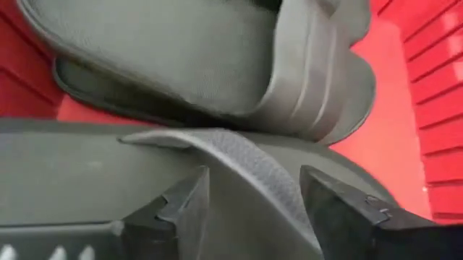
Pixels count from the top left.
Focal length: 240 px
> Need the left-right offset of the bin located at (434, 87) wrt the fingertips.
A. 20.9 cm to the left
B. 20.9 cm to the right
B. 20.9 cm to the right
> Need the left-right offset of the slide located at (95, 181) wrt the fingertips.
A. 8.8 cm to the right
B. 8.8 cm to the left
B. 8.8 cm to the left
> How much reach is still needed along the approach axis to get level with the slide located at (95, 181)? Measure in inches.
0.6 in
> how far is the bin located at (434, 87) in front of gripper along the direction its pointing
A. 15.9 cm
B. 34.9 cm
A. 15.9 cm
